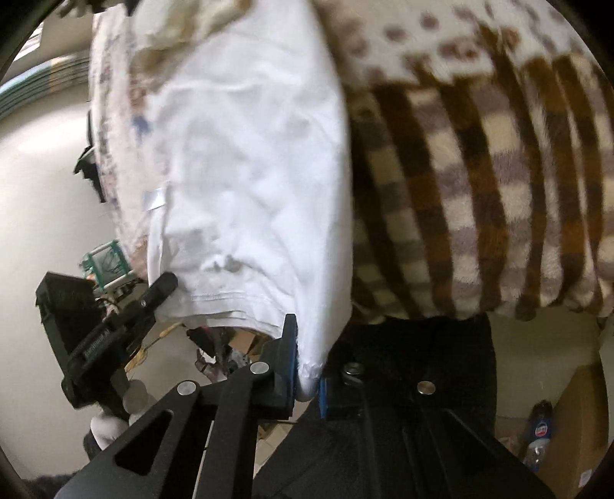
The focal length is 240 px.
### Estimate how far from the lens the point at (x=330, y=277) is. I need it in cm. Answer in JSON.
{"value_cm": 7.6}

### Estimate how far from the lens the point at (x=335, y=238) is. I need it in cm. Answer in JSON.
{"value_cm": 7.5}

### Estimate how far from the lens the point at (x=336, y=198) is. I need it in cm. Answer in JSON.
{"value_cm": 7.5}

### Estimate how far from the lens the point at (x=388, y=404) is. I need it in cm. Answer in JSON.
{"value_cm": 5.9}

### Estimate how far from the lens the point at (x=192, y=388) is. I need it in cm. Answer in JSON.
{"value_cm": 6.2}

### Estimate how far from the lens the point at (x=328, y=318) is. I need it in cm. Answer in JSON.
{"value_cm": 7.7}

